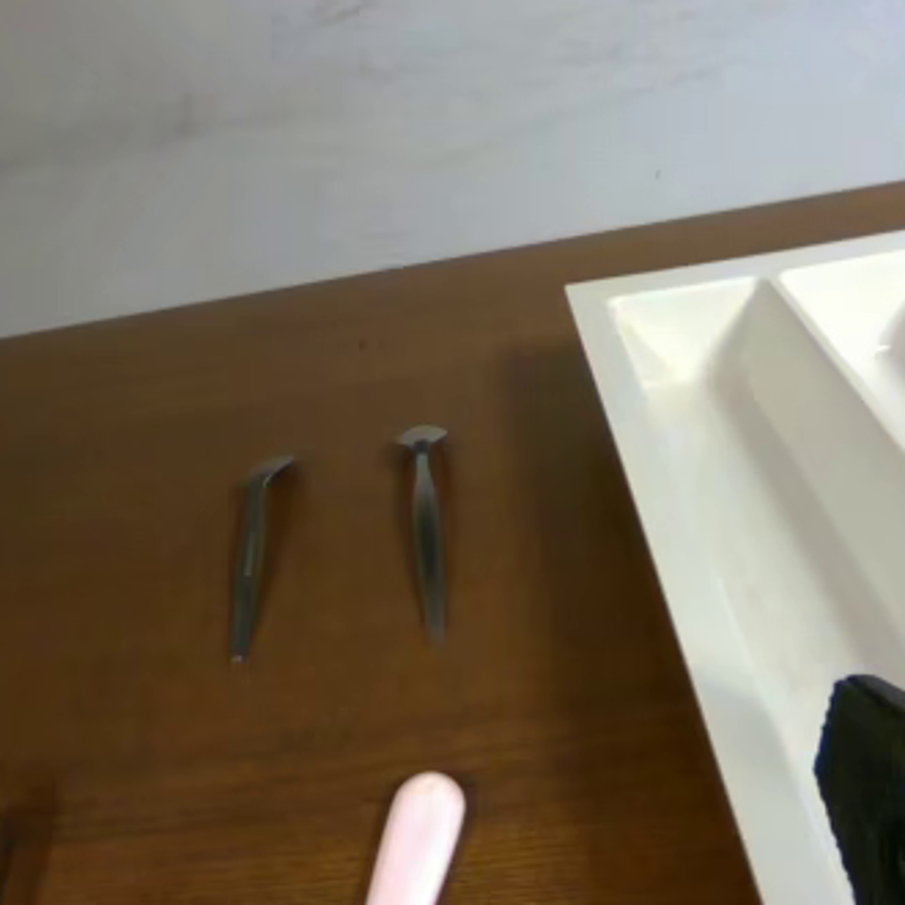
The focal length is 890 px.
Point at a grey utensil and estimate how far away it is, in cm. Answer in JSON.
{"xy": [418, 440], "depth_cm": 43.0}
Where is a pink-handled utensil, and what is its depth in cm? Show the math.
Pixel: (423, 821)
Opposite edges: (386, 833), (452, 851)
Size in the image = sqrt((452 - 386)**2 + (851 - 833)**2) = 68 px
Physical size ~ 1.9 cm
Depth = focal length * physical size / size in the image = 890 * 1.9 / 68 = 24.9 cm
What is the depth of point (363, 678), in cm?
31.5
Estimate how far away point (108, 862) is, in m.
0.272
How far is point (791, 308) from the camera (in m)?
0.383
